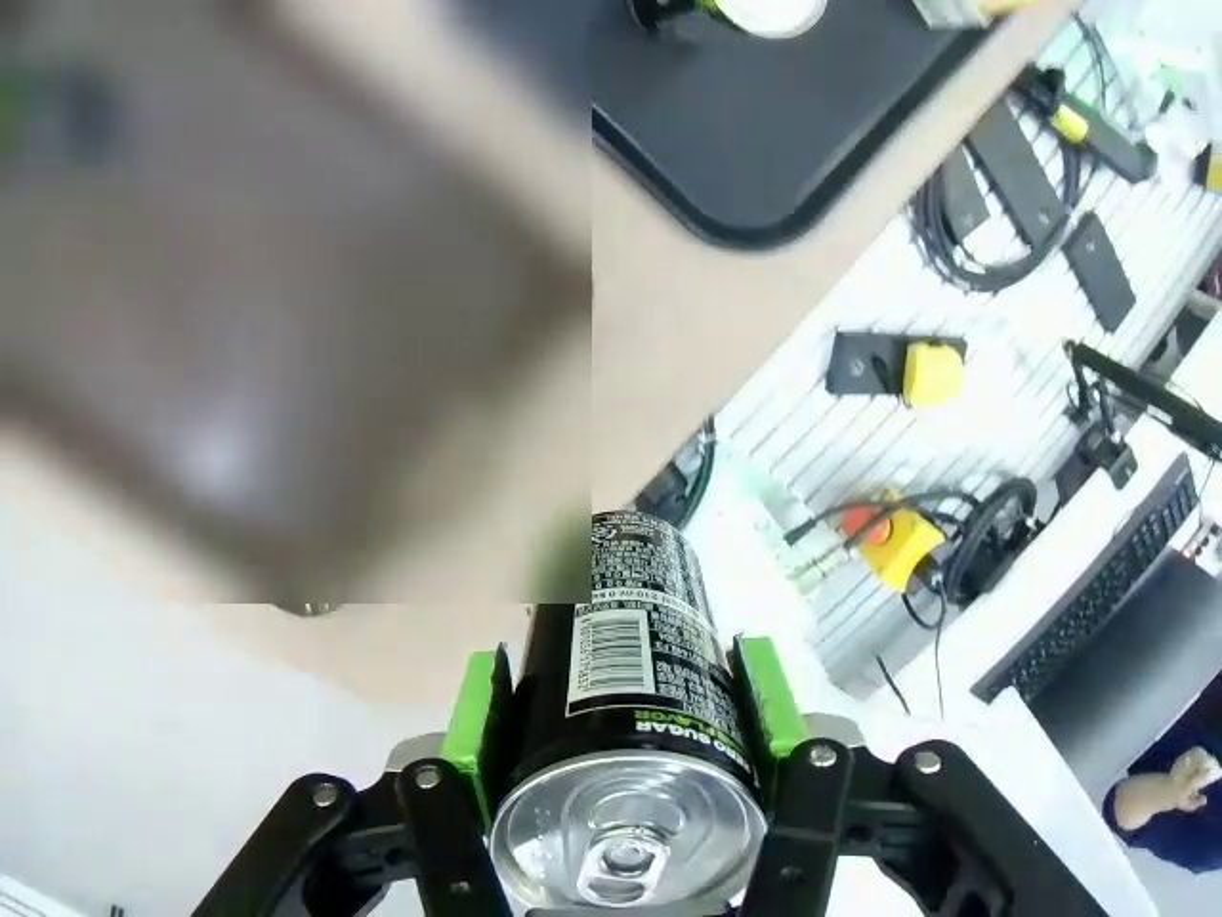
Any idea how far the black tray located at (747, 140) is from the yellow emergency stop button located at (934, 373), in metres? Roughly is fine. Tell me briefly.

Estimated: 0.34 metres.

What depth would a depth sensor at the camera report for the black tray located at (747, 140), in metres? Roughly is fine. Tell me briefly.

It's about 0.35 metres away.

